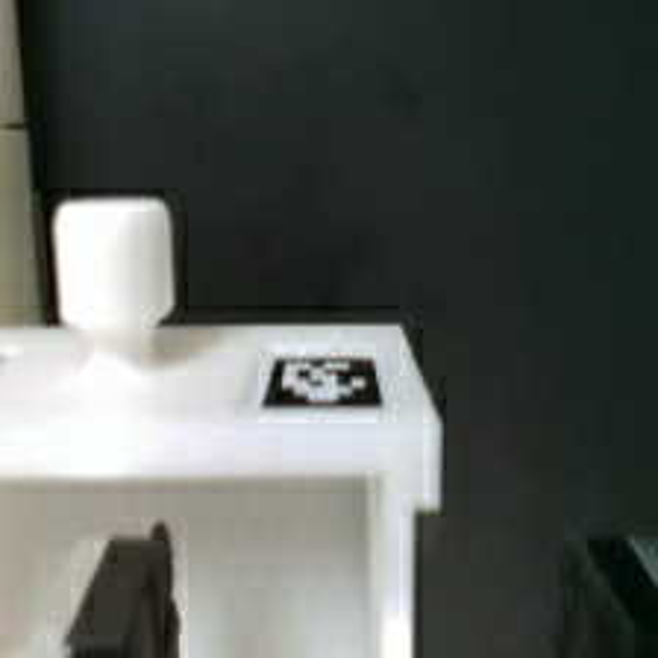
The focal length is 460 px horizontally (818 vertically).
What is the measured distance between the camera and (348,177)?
0.501 feet

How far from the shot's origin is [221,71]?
0.148 metres

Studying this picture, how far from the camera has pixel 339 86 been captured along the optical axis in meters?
0.149

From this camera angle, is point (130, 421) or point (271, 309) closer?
point (130, 421)

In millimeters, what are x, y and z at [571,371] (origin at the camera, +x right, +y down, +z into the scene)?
(82, 9, 161)

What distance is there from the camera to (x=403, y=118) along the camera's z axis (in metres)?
0.150

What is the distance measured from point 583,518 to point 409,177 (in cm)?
9.5

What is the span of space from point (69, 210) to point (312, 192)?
0.084m

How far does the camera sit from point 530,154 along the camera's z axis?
0.152m

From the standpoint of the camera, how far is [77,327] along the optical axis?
8.1 centimetres

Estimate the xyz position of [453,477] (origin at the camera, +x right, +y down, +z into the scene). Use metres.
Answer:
(0.043, 0.031, 0.167)

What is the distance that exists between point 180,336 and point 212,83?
2.53 inches

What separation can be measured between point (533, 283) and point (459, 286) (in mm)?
25

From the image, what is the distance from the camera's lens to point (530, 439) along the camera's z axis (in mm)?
165

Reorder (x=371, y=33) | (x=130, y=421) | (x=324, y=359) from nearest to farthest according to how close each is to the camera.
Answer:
1. (x=130, y=421)
2. (x=324, y=359)
3. (x=371, y=33)

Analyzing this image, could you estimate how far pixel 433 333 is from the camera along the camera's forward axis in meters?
0.160

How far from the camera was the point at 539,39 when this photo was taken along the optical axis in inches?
5.79

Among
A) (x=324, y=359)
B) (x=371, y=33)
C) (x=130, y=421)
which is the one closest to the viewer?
(x=130, y=421)

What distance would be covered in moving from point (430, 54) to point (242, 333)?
8.3 centimetres

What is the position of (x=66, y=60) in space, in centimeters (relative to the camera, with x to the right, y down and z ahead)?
(-8.5, -4.7, 14.8)

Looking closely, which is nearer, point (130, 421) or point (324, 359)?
point (130, 421)
